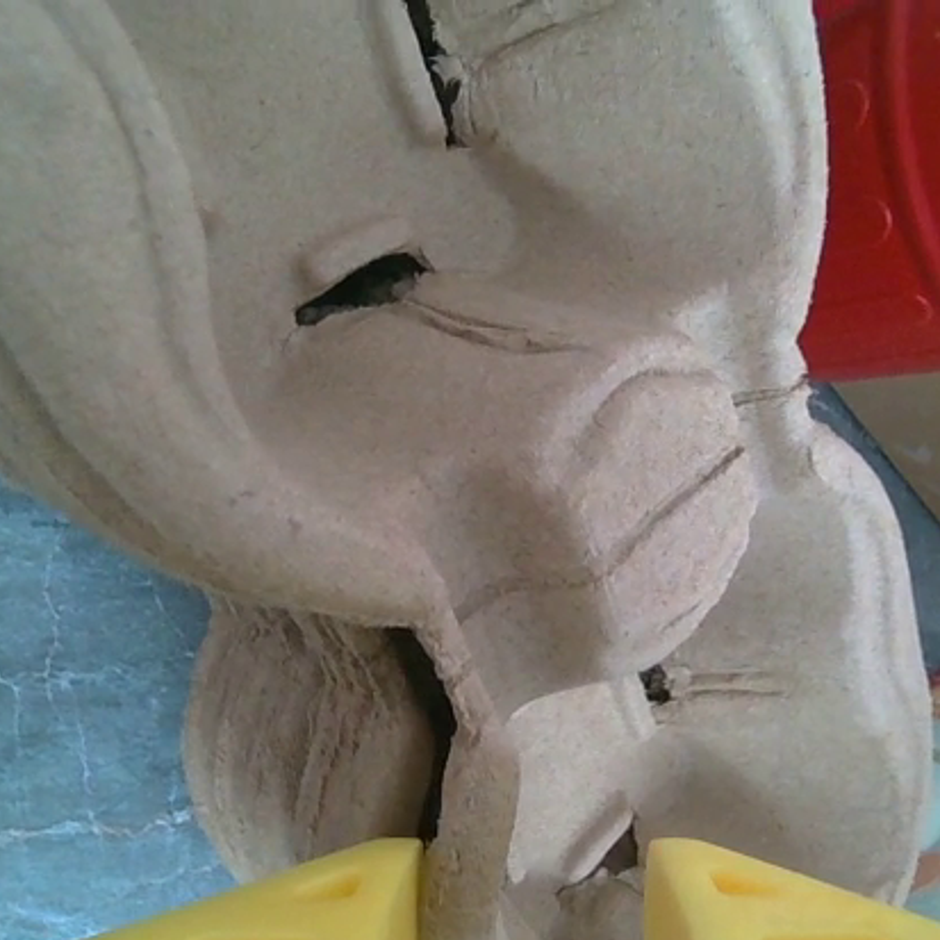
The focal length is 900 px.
Q1. Lateral offset, tool tip to the pulp cup carrier located at [558, 456]? I need it in mm. Reply in plain English.
A1. Roughly 2 millimetres right.

Q2. What forward advance puts the fingertips level with the pulp cup carrier located at [558, 456]? I need it in mm. Reply in plain English.
A2. 14 millimetres.

